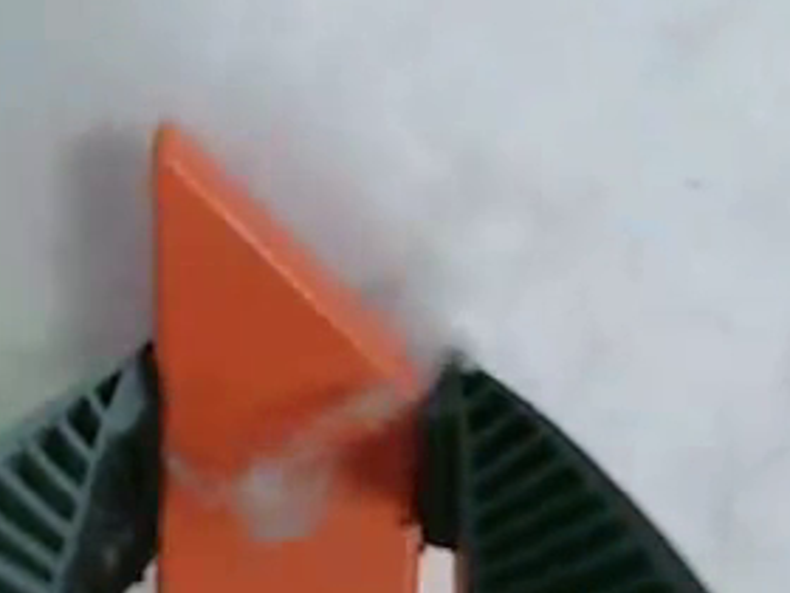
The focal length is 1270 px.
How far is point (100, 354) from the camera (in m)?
0.12
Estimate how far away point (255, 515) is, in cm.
11.5
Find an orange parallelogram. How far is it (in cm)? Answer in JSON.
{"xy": [292, 540], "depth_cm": 11.5}
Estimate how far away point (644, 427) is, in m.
0.13
